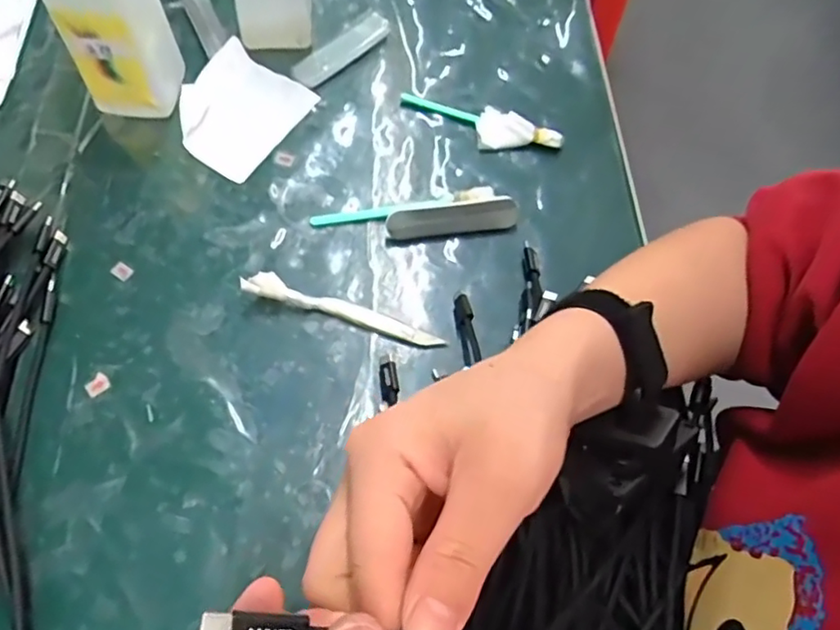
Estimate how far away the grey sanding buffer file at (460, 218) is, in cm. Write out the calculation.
Edges: (386, 226), (518, 211)
Real size ≈ 8.6 cm
Apparent size = √((518 - 386)² + (226 - 211)²) = 133 px
Focal length ≈ 580 px
Distance from the camera = focal length · real size / apparent size = 580 · 8.6 / 133 = 37.5 cm
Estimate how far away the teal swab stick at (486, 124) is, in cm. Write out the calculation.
Edges: (402, 105), (560, 133)
Real size ≈ 11.2 cm
Apparent size = √((560 - 402)² + (133 - 105)²) = 160 px
Distance from the camera = focal length · real size / apparent size = 580 · 11.2 / 160 = 40.6 cm
